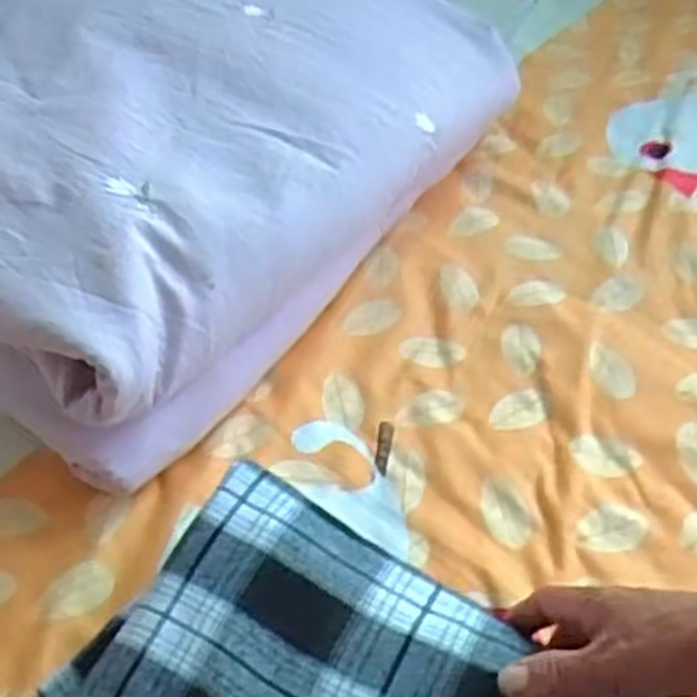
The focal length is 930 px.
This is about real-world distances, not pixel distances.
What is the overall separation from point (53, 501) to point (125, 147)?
25.0cm

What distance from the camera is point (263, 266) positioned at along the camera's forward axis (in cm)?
65.1

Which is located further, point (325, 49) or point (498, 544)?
point (325, 49)

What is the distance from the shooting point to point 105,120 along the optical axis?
655 millimetres

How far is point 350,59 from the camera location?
0.77 metres

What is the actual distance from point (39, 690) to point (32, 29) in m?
0.49

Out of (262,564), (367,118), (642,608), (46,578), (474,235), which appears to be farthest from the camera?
(474,235)

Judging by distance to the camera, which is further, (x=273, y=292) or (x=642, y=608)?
(x=273, y=292)

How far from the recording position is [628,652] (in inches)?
17.80

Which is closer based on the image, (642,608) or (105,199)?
(642,608)

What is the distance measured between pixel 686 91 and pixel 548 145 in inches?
7.40

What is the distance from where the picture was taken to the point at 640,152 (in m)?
0.90

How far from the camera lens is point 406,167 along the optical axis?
0.73 metres

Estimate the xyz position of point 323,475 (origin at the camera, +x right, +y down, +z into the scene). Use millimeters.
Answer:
(-18, 87, 647)

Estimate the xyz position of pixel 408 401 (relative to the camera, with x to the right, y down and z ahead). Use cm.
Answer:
(4.4, 3.8, 68.7)

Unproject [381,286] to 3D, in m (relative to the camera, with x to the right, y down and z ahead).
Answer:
(0.027, -0.052, 0.771)

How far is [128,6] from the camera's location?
760mm

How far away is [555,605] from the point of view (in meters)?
0.52

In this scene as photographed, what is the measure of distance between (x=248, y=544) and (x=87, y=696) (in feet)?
0.38

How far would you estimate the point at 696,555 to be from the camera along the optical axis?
1.998ft

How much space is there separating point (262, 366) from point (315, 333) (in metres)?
0.06

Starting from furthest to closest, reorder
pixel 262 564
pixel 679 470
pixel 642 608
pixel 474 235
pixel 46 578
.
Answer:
pixel 474 235, pixel 679 470, pixel 46 578, pixel 262 564, pixel 642 608

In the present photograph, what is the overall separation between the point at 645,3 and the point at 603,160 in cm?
33.0
